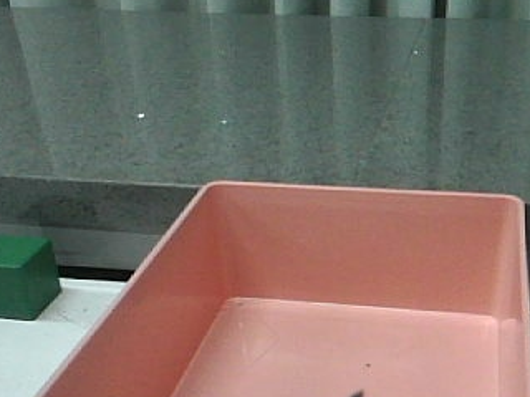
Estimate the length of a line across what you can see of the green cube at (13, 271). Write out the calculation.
True size ≈ 6.7 cm
Opposite edges: (13, 235), (13, 318)
Size in pixels = 318 − 235 = 83 px
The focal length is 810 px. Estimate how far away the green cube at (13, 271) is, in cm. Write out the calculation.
Depth = focal length × true size ÷ size in pixels = 810 × 6.7 ÷ 83 = 65.4 cm
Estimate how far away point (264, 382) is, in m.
0.558
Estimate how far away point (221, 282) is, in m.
0.638
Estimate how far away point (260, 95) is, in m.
0.849
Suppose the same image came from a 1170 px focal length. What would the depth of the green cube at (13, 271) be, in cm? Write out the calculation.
Depth = focal length × true size ÷ size in pixels = 1170 × 6.7 ÷ 83 = 94.4 cm
